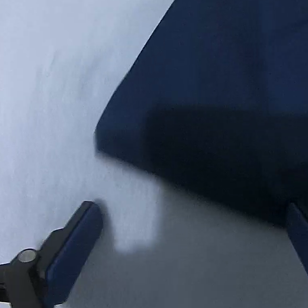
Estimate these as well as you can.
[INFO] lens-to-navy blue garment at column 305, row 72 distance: 12.4 cm
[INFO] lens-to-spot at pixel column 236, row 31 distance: 13.5 cm
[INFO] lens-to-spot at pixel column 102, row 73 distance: 14.8 cm
